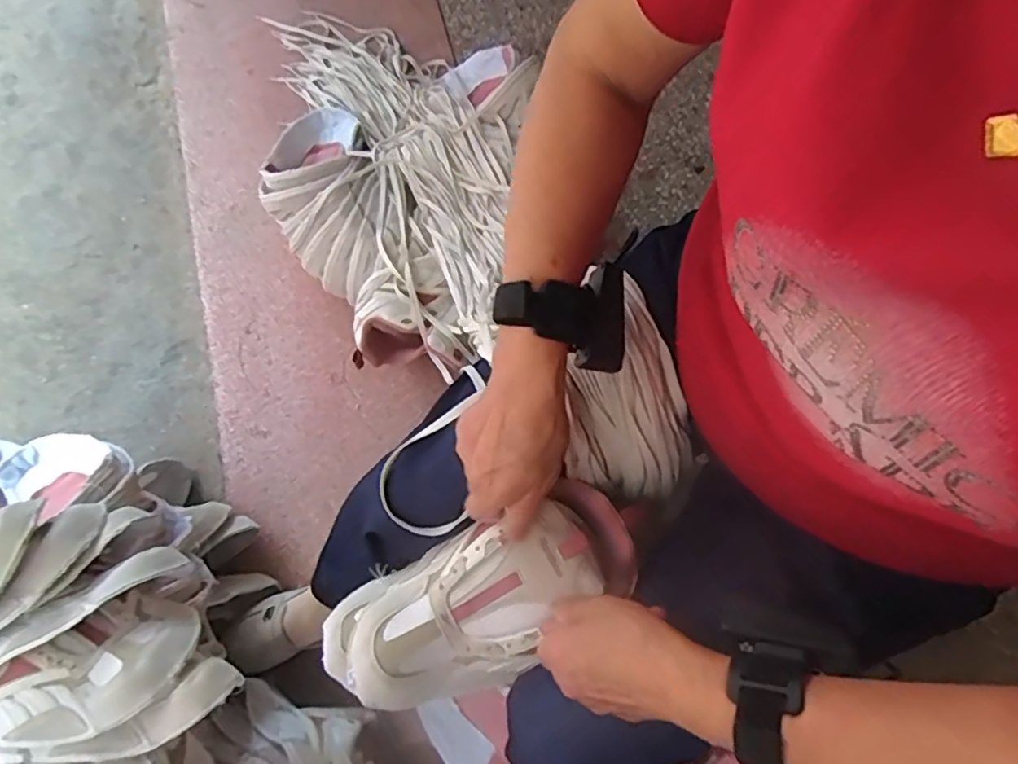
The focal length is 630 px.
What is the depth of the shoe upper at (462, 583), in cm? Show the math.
Edge pixels: (328, 675), (619, 512)
True span ≈ 25.6 cm
Span in pixels = √((619 − 328)² + (675 − 512)²) = 334 px
Distance = focal length × true span ÷ span in pixels = 630 × 25.6 ÷ 334 = 48.3 cm
